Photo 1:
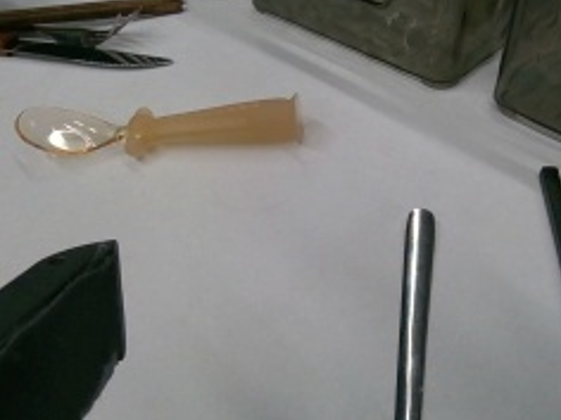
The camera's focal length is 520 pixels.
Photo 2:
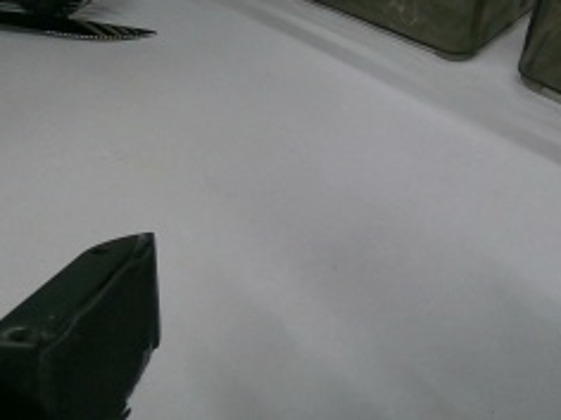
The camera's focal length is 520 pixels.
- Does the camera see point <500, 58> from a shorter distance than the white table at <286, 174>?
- No.
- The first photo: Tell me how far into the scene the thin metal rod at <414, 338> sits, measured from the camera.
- Around 6.2 inches.
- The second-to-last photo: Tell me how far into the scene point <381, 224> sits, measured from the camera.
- Around 7.5 inches.
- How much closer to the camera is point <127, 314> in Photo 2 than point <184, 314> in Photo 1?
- 3.8 inches.
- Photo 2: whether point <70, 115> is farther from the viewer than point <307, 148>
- Yes.
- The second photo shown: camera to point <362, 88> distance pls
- Around 8.4 inches.
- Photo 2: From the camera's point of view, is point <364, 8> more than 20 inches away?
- No.
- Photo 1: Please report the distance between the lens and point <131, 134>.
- Around 9.2 inches.
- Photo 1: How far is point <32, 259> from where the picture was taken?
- Around 8.0 inches.
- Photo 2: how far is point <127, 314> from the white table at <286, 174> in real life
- Around 4.4 inches.
